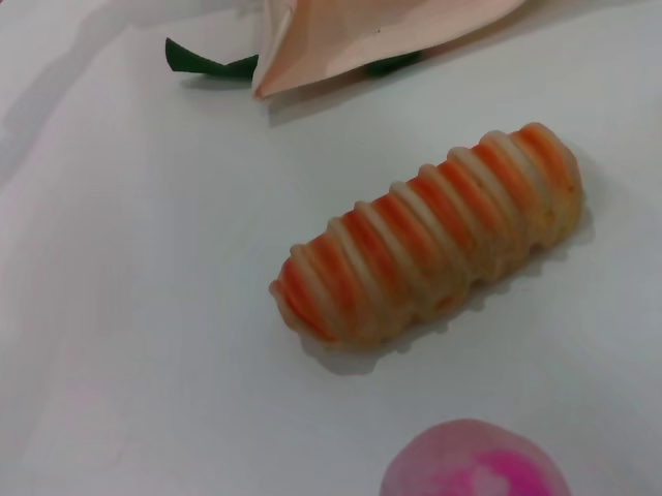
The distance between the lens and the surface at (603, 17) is 14.0 inches.
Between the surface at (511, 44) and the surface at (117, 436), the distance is 11.7 inches.
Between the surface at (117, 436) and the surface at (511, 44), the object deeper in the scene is the surface at (511, 44).
